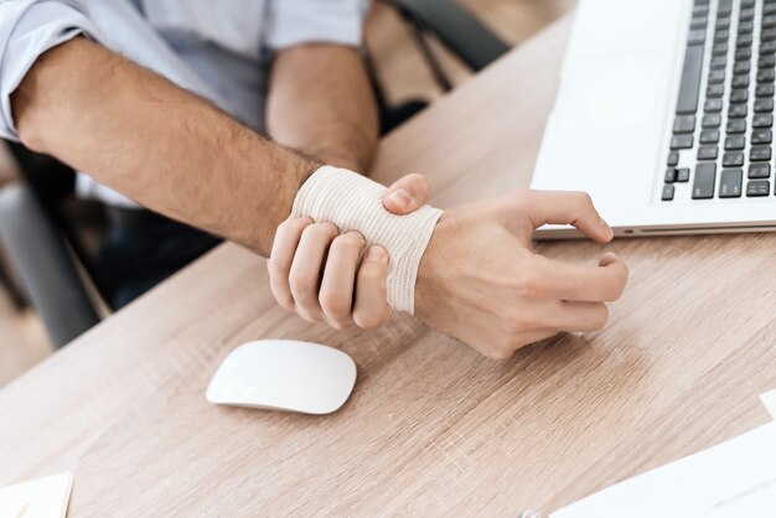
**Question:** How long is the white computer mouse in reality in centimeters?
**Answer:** 11.1 cm

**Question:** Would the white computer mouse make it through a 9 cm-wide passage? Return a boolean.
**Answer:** true

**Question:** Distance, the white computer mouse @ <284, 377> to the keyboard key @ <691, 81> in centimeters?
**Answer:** 41.2 cm

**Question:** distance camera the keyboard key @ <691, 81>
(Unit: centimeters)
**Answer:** 94.0 cm

